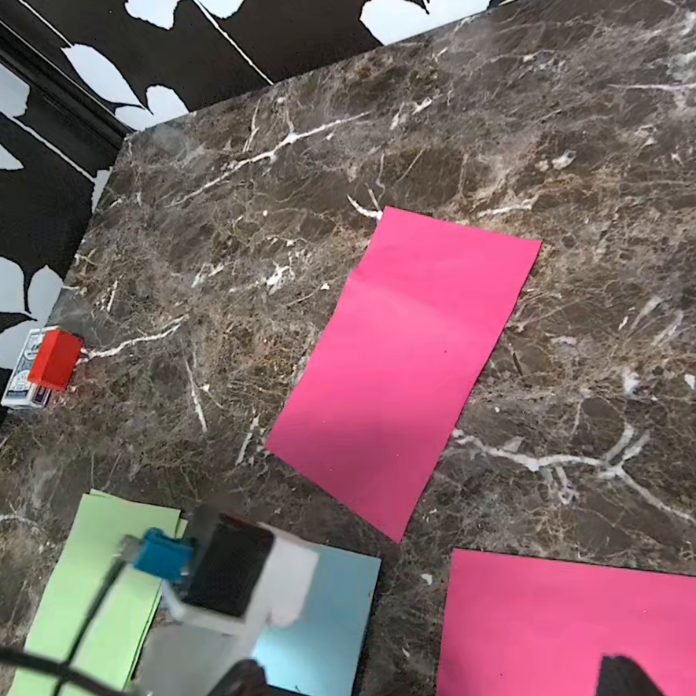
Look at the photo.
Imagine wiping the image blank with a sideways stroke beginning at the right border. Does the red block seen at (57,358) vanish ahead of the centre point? no
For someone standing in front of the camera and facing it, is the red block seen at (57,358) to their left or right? right
